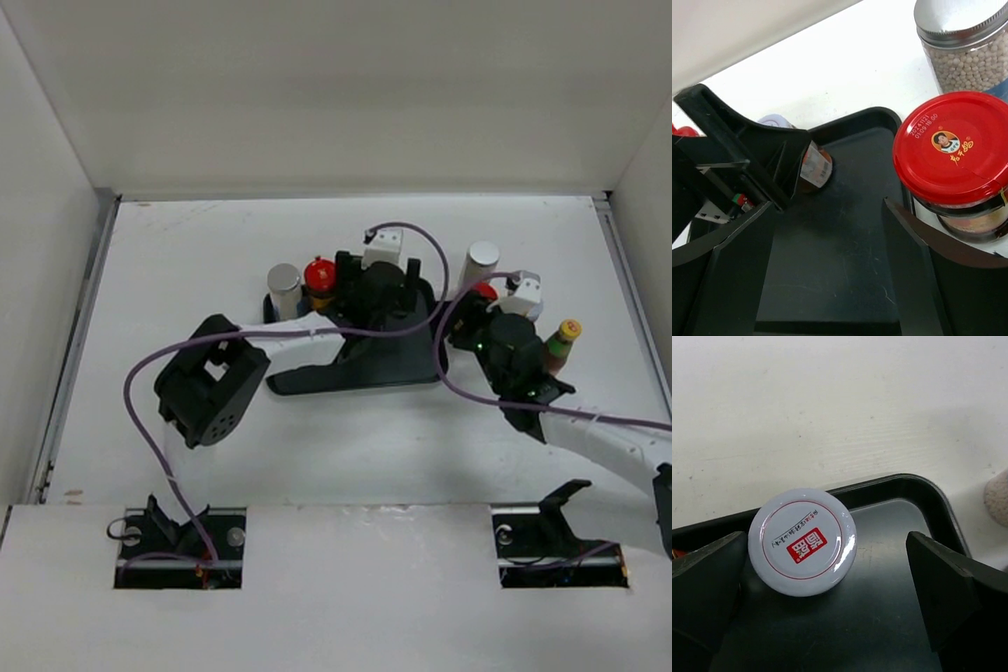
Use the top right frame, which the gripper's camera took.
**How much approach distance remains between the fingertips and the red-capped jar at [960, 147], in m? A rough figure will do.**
0.02 m.

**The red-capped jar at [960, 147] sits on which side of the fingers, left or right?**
Right.

